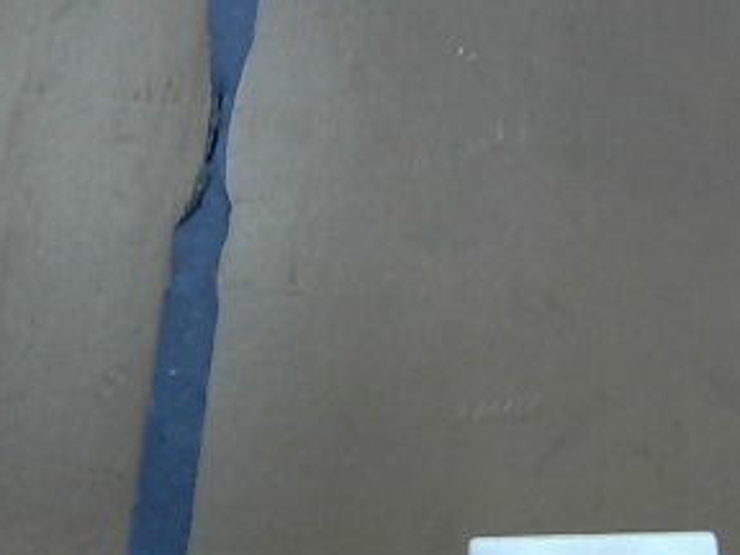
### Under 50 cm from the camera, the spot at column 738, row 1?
yes

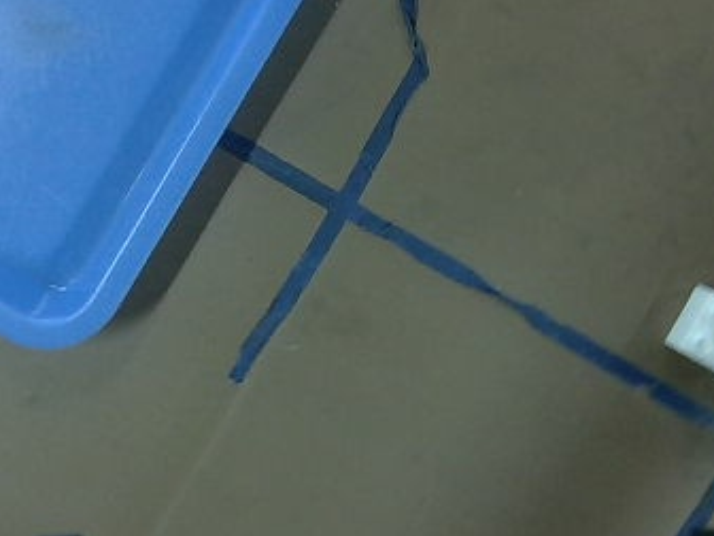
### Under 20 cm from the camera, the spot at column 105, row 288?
no

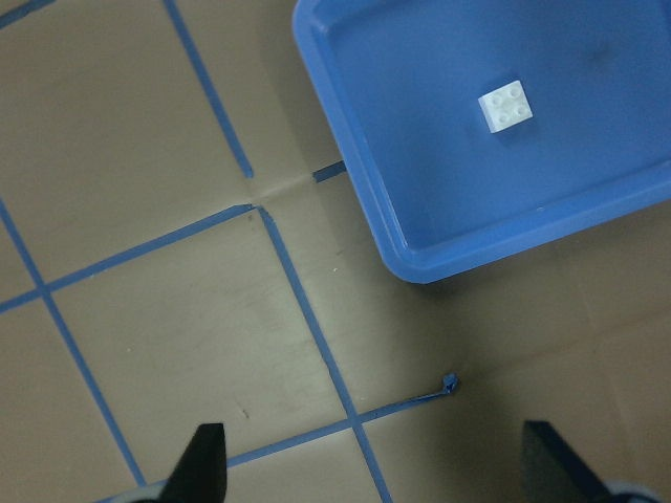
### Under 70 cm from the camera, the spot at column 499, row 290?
yes

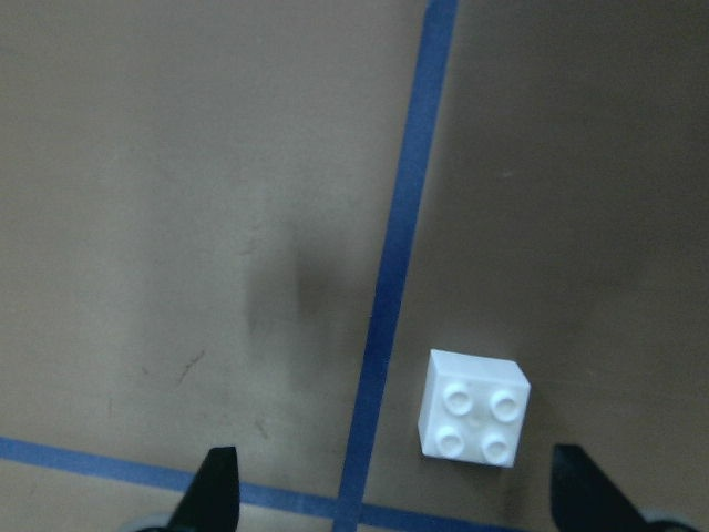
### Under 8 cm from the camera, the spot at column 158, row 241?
no

